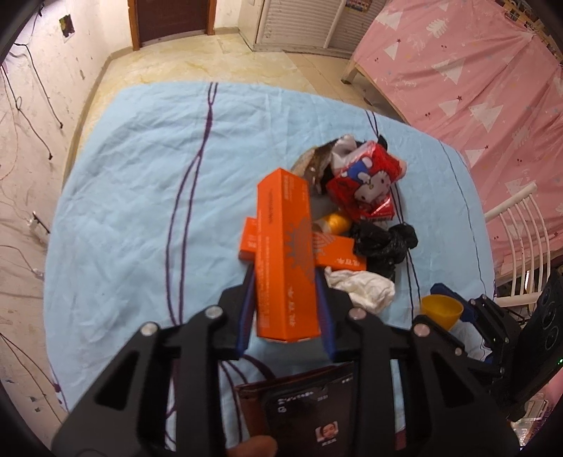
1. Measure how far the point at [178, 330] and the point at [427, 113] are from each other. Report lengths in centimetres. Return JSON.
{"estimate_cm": 156.1}
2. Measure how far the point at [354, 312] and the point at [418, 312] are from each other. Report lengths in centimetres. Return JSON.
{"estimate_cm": 14.4}
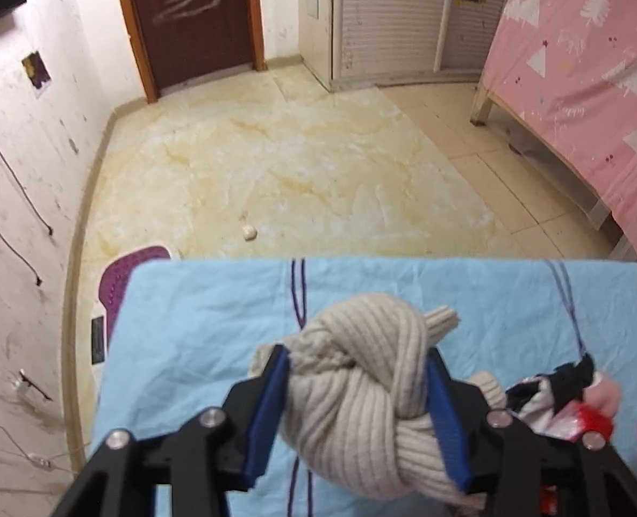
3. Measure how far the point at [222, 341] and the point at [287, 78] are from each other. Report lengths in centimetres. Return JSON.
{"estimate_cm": 223.7}
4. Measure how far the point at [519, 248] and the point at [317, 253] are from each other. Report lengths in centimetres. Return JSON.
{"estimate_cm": 79.3}
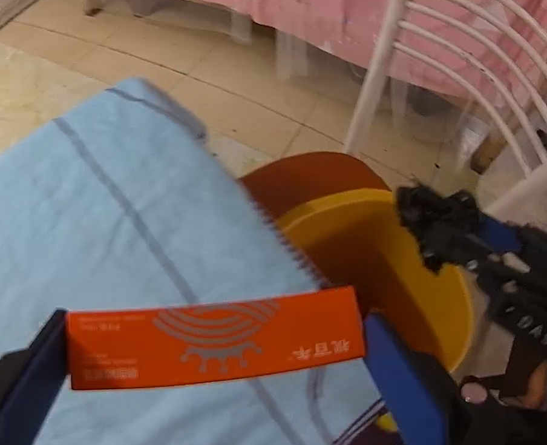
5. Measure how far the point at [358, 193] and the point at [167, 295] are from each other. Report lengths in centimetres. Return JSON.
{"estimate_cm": 25.8}
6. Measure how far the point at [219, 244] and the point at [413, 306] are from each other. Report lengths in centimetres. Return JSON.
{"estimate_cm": 32.4}
